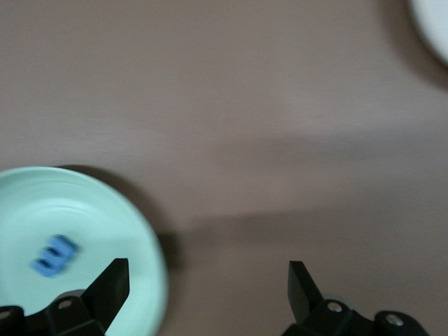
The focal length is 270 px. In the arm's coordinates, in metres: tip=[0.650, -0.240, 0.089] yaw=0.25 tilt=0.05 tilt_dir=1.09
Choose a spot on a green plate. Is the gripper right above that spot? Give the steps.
Green plate: pixel (105, 210)
Where the gripper would land: (212, 231)
Offset right in the image ~ -0.096 m
Offset up in the image ~ 0.024 m
Image right, in the arm's axes = (cos(yaw), sin(yaw)) = (cos(0.25), sin(0.25)) = (0.969, 0.247)
Image up, in the arm's axes = (-sin(yaw), cos(yaw)) = (-0.247, 0.969)
Move = offset right * image right + offset up * image up = -0.096 * (0.969, 0.247) + 0.024 * (-0.247, 0.969) = (-0.099, 0.000) m
New position = tip + move = (0.650, -0.240) + (-0.099, 0.000) = (0.551, -0.240) m
Distance to move = sqrt((-0.099)**2 + 0.000**2) = 0.099 m
Lined up (within 0.02 m)? 0.099 >= 0.02, so no
